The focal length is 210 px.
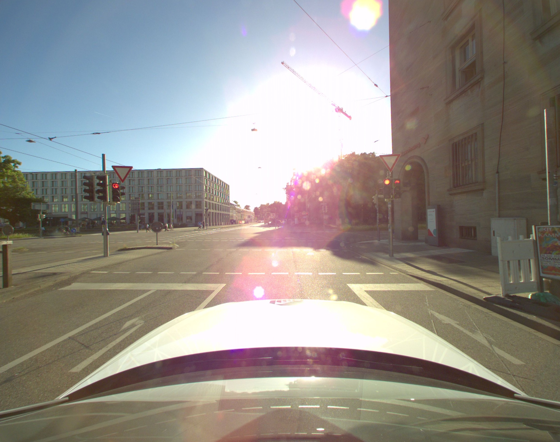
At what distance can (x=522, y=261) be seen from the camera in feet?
12.1

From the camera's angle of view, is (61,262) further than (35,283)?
Yes

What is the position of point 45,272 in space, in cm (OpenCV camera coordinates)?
(-736, 160, 645)

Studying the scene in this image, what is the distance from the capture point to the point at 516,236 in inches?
145

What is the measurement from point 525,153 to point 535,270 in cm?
512

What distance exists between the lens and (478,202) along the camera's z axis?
8.12 metres

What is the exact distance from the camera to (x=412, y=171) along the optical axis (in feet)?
43.4

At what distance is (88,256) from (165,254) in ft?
11.0

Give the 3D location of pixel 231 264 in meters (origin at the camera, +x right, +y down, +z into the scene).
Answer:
(-1.92, 1.61, 7.64)

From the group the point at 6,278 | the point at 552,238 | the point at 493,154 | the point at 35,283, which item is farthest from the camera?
the point at 493,154

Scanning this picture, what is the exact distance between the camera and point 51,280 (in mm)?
5414

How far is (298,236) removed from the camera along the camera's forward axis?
20.0m

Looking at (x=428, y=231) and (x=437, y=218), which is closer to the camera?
(x=437, y=218)

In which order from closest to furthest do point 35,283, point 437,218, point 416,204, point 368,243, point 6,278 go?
point 35,283 < point 6,278 < point 437,218 < point 368,243 < point 416,204

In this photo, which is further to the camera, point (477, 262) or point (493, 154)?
point (493, 154)

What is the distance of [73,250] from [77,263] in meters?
7.00

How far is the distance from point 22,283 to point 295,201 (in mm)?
44707

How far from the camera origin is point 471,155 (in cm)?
842

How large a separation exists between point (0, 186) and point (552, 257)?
66057 mm

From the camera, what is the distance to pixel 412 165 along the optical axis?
12848mm

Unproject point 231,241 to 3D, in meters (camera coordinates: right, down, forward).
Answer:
(-3.93, 1.63, 15.82)

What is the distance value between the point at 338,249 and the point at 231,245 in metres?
6.72

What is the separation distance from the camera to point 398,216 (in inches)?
547
